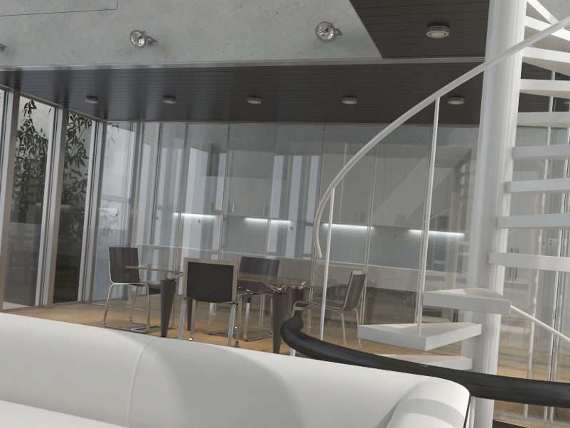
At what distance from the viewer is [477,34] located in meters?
4.45

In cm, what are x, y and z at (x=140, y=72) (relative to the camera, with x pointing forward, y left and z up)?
(619, 142, 139)

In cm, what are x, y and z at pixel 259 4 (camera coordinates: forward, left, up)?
(552, 23, 181)

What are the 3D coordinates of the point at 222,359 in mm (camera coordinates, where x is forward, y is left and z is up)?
(2476, 250, -577)

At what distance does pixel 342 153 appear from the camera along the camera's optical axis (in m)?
8.04

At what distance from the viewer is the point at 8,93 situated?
7.49 m

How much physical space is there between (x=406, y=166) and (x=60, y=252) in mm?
4797

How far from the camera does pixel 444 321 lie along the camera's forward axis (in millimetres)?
7523

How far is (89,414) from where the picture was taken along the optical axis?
257 cm

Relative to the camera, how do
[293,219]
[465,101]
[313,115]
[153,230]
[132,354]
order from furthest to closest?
[153,230]
[293,219]
[313,115]
[465,101]
[132,354]

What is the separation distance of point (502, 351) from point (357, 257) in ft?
6.58

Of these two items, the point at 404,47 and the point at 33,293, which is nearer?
the point at 404,47

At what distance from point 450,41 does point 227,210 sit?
447 cm

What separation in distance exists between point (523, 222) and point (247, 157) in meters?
5.53

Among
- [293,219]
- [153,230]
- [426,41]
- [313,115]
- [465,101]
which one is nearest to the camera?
[426,41]

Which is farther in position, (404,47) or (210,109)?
(210,109)

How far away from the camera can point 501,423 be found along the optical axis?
454cm

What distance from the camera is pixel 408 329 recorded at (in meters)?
3.00

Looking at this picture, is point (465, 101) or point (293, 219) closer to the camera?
point (465, 101)

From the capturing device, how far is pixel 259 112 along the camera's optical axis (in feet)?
25.5

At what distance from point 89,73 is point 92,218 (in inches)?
127

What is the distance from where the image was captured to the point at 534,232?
7.26 metres

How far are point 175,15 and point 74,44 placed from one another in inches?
43.9
